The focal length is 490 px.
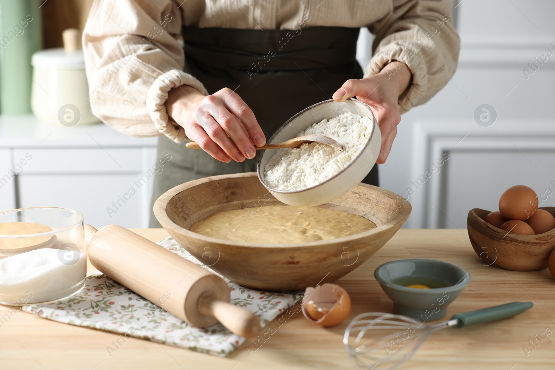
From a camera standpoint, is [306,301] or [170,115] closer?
[306,301]

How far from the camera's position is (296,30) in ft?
4.21

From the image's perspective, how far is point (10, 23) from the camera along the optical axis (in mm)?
2080

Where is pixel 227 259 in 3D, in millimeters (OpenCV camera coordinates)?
(-78, 117, 765)

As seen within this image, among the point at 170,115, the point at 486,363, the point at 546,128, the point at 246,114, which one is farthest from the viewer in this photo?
the point at 546,128

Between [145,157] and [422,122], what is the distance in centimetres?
121

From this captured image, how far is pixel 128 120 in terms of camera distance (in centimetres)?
125

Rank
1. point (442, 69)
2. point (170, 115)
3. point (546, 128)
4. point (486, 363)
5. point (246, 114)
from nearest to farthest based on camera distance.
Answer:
point (486, 363), point (246, 114), point (170, 115), point (442, 69), point (546, 128)

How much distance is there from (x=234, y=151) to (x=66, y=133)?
4.58 feet

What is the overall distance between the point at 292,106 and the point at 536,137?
1372 millimetres

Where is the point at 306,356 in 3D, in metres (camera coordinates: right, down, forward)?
(0.04, 0.24, 0.67)

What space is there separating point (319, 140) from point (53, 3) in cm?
194

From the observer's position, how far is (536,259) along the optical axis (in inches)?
35.9

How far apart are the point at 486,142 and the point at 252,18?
1.39 m

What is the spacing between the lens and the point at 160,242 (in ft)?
3.52

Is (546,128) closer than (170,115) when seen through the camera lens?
No

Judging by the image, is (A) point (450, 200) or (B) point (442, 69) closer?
(B) point (442, 69)

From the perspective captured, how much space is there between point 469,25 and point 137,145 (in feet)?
4.87

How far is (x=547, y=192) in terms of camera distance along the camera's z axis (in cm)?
218

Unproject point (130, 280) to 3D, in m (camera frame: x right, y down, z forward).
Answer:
(-0.24, 0.15, 0.79)

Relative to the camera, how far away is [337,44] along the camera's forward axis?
136 centimetres

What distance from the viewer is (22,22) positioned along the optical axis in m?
2.11

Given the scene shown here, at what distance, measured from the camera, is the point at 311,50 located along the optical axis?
4.33ft
